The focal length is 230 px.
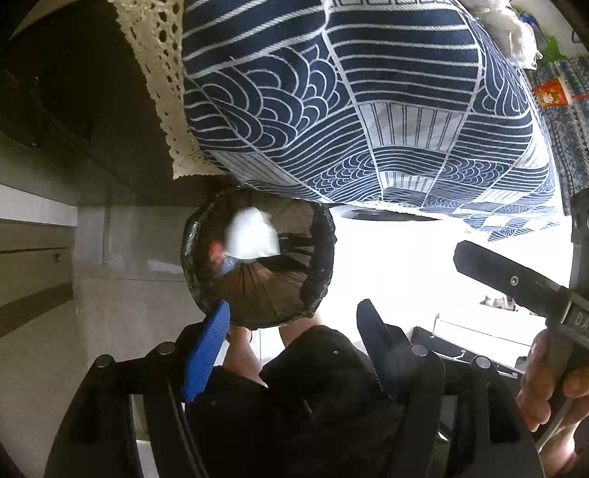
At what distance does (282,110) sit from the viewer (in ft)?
0.356

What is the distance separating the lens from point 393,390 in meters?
0.066

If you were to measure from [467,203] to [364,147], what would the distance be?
23.2 centimetres

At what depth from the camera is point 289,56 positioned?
0.072 metres

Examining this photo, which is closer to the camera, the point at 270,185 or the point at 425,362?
the point at 425,362

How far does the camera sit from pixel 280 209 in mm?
434

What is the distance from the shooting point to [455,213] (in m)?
0.404

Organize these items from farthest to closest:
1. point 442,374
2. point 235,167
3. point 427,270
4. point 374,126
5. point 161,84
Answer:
point 427,270 > point 235,167 > point 374,126 > point 161,84 > point 442,374

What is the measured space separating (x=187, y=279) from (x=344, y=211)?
1.308 feet

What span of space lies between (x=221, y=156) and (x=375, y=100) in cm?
12.3

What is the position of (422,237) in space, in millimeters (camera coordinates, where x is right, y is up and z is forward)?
(729, 11, 1201)

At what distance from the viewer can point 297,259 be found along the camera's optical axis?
459 millimetres

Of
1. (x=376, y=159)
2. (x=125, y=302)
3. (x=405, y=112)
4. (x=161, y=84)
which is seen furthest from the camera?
(x=125, y=302)

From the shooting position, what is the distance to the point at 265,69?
78mm

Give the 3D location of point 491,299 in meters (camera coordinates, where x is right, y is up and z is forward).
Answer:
(1.844, -0.556, 1.554)

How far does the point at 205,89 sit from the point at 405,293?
51.77 inches

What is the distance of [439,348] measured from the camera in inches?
38.57

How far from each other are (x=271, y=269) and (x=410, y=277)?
3.258 feet

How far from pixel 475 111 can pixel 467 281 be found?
6.165ft

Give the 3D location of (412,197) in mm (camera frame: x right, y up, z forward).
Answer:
(192, 69, 344)

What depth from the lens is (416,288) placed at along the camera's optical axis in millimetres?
1203

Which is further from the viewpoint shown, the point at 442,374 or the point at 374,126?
the point at 374,126
